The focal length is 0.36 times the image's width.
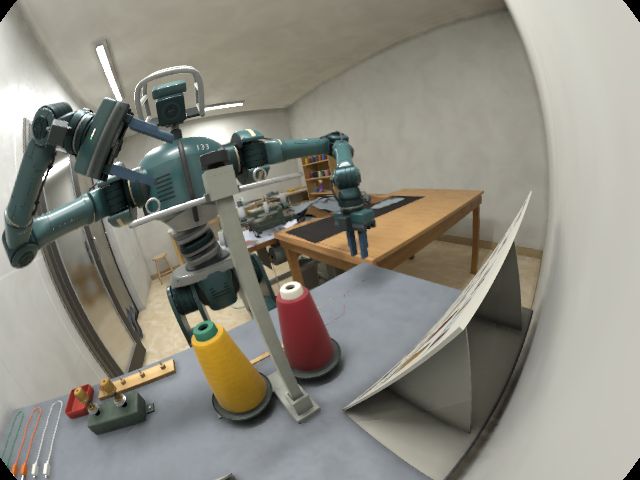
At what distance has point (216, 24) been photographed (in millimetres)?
1249

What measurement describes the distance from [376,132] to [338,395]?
132.65 inches

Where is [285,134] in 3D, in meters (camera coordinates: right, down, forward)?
(-0.757, -2.316, 4.725)

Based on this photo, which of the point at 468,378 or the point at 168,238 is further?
the point at 168,238

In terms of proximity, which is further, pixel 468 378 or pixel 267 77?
pixel 267 77

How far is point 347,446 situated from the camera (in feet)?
0.770

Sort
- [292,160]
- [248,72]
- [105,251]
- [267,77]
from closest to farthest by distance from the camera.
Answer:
[105,251] < [248,72] < [267,77] < [292,160]

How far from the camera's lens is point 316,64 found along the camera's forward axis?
264.5 cm

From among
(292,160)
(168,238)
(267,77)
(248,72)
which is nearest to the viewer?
(248,72)

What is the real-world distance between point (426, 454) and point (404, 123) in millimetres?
3186

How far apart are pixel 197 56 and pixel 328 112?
2.486 metres

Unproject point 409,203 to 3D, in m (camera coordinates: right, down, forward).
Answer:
(0.670, -0.273, 1.643)

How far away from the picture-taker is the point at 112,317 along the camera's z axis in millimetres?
1282

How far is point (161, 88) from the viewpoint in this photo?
17.19 inches

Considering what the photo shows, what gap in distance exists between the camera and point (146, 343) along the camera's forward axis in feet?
5.740

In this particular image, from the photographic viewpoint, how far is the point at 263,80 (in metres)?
2.842

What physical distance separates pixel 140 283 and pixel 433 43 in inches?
197.79

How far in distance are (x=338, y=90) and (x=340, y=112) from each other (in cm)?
38.9

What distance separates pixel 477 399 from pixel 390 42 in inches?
133.27

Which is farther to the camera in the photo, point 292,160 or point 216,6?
point 292,160

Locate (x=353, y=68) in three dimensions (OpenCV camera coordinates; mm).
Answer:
(510, -2610, 2857)

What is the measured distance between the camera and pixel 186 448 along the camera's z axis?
0.750ft

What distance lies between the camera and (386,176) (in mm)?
3223
